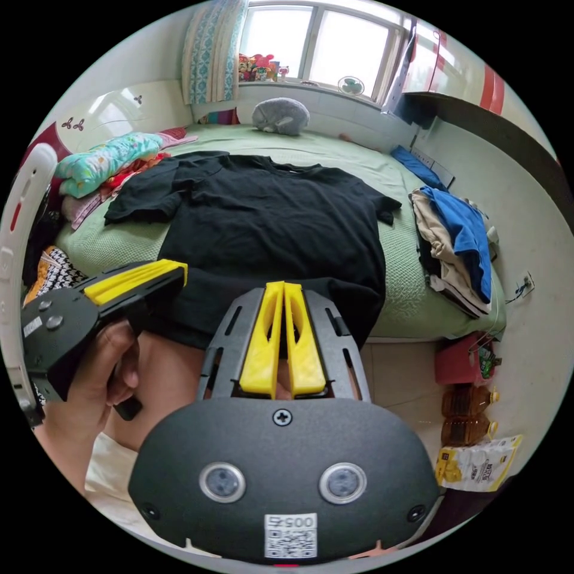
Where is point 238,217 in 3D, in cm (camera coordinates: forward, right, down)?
(32.7, -10.5, -15.3)

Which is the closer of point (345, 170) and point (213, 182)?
point (213, 182)

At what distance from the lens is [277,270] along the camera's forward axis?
11.18 inches

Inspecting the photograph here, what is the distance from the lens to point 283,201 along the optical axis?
37.5 centimetres

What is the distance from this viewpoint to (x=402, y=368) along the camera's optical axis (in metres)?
0.672

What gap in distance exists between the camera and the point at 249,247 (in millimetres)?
293

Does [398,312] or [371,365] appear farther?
[371,365]

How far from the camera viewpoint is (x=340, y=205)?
37.9 centimetres

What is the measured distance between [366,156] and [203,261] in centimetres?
116.7

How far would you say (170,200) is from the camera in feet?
0.966

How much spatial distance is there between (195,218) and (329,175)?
1.355ft

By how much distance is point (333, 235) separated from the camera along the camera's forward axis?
1.050ft

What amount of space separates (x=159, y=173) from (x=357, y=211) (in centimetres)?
60.4

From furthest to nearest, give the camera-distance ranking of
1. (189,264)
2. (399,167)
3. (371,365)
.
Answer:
1. (399,167)
2. (371,365)
3. (189,264)

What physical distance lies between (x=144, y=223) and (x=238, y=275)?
12.33 inches

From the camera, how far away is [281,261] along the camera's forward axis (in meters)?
0.287

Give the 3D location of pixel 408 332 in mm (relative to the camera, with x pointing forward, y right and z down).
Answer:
(317, 276, 96)

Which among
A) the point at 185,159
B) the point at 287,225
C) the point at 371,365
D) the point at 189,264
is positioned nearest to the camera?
the point at 189,264

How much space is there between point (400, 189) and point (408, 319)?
1.890 feet

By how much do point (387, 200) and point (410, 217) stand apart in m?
0.110

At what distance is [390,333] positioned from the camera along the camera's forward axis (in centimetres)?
32.3

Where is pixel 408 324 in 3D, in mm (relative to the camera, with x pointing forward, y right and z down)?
(304, 262, 76)
